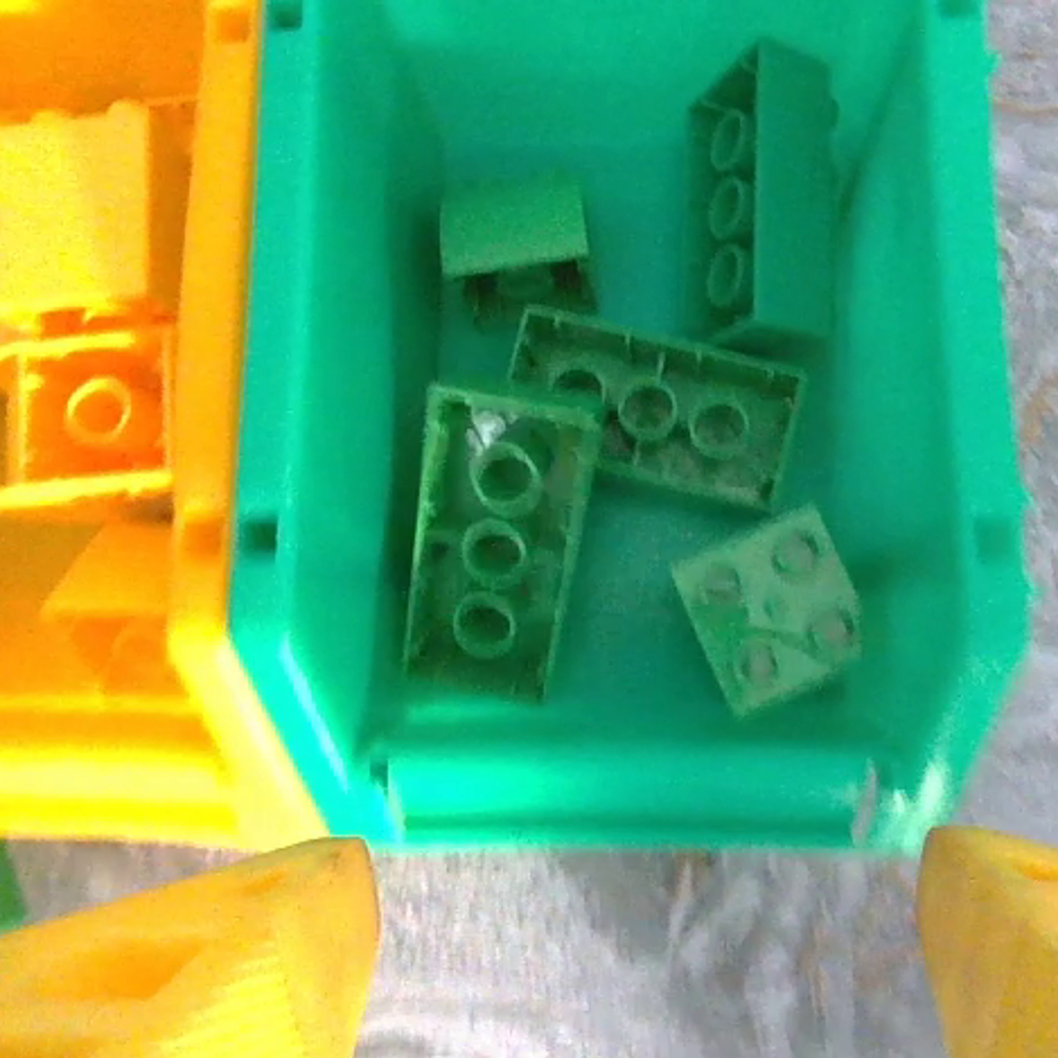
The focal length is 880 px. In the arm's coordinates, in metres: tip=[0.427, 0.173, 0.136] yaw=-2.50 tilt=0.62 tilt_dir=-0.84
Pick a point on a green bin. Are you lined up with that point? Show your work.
Green bin: pixel (637, 790)
Where the gripper would land if lowered vertically: (674, 797)
Error right in the picture ≈ -0.007 m
Error up in the picture ≈ 0.002 m
Picture right, in the arm's axes = (cos(yaw), sin(yaw)) = (cos(-2.50), sin(-2.50)) = (-0.801, -0.598)
Picture up, in the arm's axes = (-sin(yaw), cos(yaw)) = (0.598, -0.801)
Move = error right * picture right + error up * picture up = -0.007 * (-0.801, -0.598) + 0.002 * (0.598, -0.801) = (0.007, 0.003) m
Goal = tip + move = (0.427, 0.173) + (0.007, 0.003) = (0.434, 0.176) m
Length of the move = sqrt(0.007^2 + 0.003^2) = 0.008 m
Lined up (within 0.02 m)? 0.008 < 0.02, so yes
